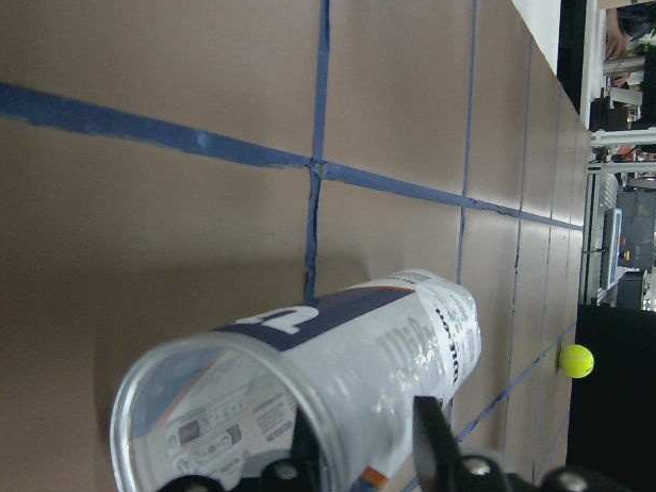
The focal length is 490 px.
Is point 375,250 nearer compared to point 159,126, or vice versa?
point 159,126

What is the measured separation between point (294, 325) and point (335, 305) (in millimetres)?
36

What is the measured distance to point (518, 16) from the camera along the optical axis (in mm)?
584

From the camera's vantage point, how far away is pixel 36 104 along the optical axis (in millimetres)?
142

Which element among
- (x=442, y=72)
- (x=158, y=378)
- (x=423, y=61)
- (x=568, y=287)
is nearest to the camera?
(x=158, y=378)

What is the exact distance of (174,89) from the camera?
0.596ft

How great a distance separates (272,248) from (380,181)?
115mm

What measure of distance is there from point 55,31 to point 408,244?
268 mm

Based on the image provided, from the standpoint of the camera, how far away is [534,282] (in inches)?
30.04

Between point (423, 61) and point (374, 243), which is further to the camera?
point (423, 61)

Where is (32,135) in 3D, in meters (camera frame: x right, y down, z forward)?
(-0.085, -0.032, 0.142)

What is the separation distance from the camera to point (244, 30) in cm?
20.9

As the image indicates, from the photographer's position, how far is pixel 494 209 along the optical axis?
21.69 inches

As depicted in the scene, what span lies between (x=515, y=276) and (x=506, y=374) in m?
0.131

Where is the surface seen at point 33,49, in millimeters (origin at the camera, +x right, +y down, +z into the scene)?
(-84, -56, 140)

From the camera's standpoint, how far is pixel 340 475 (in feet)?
0.442

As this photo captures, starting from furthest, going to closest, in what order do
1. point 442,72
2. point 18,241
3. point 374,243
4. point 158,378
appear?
1. point 442,72
2. point 374,243
3. point 158,378
4. point 18,241

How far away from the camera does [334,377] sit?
0.152 metres

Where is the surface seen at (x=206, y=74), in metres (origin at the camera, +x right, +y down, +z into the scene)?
(-0.048, -0.067, 0.194)

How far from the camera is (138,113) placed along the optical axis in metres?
0.170

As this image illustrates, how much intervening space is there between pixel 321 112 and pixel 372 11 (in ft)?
0.279

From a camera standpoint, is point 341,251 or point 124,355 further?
point 341,251

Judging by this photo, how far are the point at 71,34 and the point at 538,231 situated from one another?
741 mm
